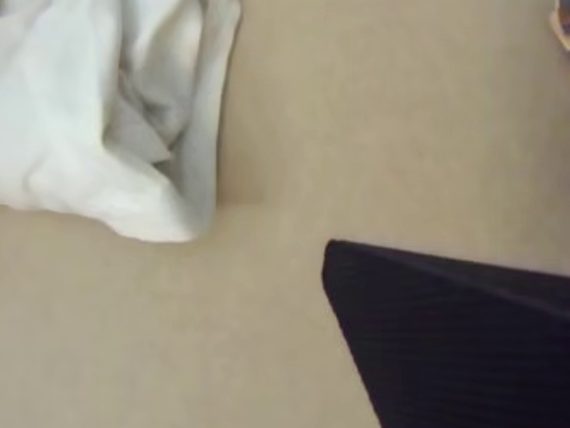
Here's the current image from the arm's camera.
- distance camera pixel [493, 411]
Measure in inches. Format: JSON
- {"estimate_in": 2.7}
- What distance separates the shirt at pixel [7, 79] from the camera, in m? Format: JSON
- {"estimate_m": 0.309}
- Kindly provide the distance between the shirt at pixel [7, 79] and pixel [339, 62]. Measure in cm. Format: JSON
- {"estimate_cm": 19.3}
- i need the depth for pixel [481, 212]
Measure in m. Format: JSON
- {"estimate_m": 0.318}
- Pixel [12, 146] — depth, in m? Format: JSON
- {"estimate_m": 0.298}
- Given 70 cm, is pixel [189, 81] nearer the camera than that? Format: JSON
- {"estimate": true}
